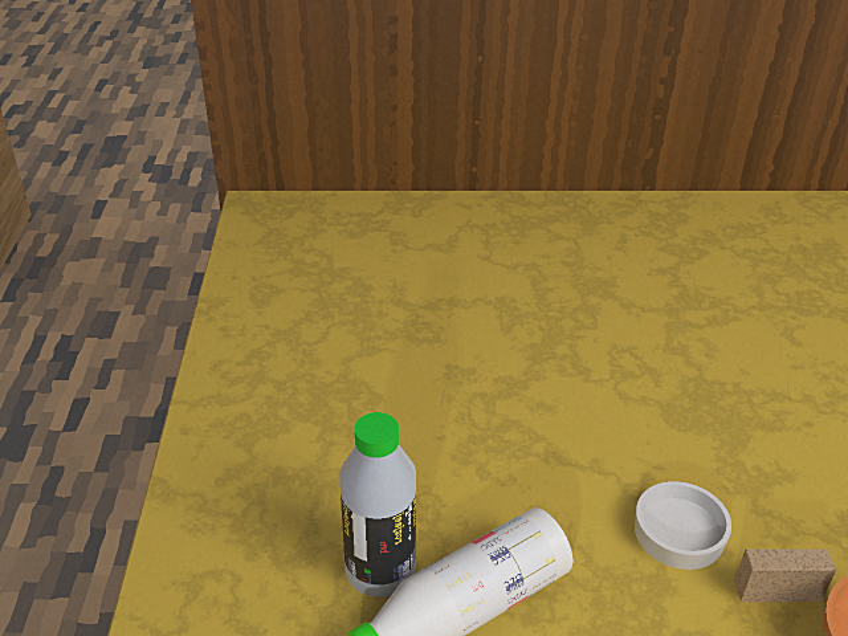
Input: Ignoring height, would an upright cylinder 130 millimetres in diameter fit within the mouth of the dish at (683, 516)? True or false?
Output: False
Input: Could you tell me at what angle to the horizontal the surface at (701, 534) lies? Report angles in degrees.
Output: 0
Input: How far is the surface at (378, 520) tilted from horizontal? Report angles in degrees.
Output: 90
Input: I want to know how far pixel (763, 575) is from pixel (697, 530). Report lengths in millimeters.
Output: 75
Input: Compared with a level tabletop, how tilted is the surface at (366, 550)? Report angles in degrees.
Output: 90
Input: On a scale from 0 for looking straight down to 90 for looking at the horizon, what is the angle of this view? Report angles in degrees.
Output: 51
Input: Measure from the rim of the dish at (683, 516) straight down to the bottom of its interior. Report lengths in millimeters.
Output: 15
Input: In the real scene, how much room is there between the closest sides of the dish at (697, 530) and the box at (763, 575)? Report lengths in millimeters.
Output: 19
